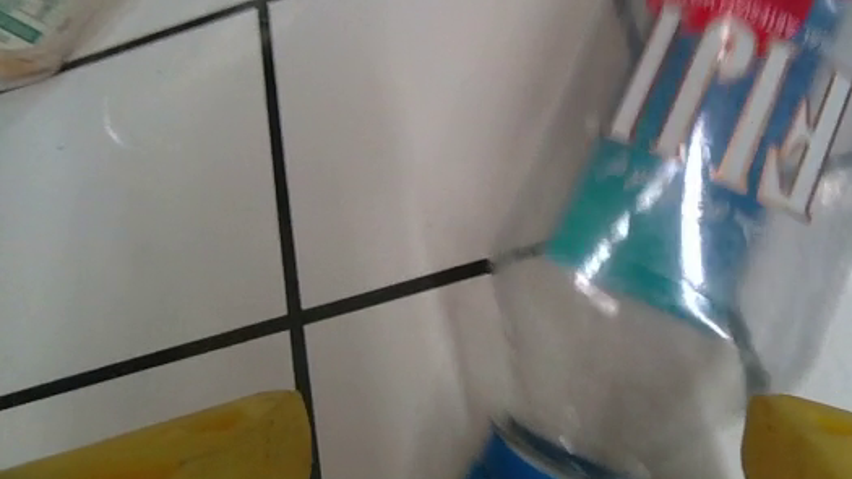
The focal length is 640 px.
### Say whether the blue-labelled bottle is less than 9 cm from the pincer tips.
yes

